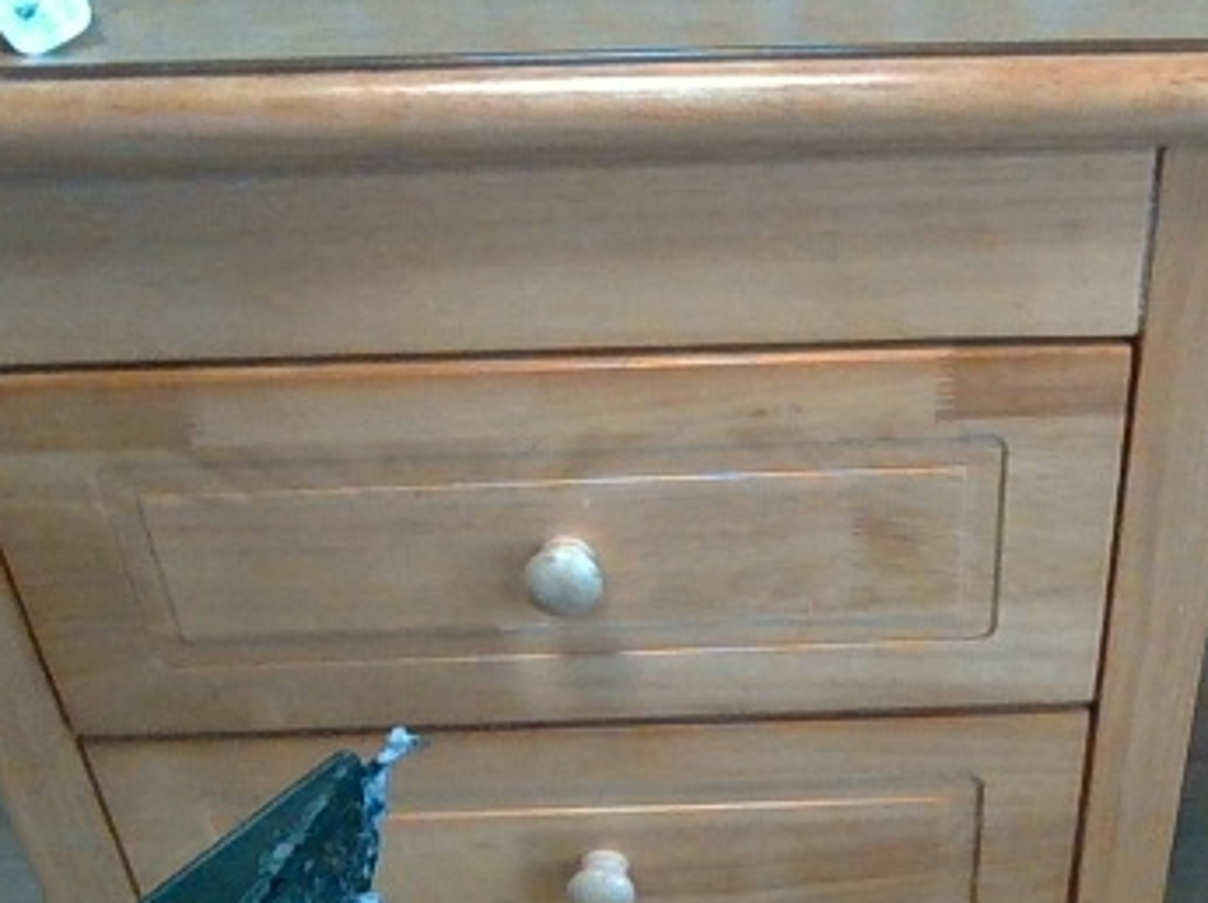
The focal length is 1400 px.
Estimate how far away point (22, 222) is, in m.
0.405
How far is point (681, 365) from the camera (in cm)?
43.5
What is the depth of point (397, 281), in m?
0.418
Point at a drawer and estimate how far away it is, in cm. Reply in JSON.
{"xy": [246, 547], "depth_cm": 46.6}
